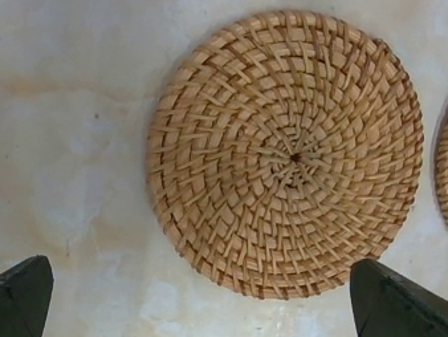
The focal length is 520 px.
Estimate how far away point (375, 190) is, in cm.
19.9
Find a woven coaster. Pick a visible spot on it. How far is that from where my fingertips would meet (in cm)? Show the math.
Where the fingertips would meet: pixel (201, 273), depth ≈ 14.9 cm
Woven coaster: pixel (284, 158), depth ≈ 19.0 cm
Ahead = object depth - fingertip depth = 19.0 - 14.9 = 4.1 cm
Right of the fingertips ≈ 3.1 cm
Down from the fingertips ≈ -3.7 cm
Distance = √(ahead² + right² + down²) = √(4.1² + 3.1² + (-3.7)²) = 6.3 cm
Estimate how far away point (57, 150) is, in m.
0.181
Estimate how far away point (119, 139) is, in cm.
18.3
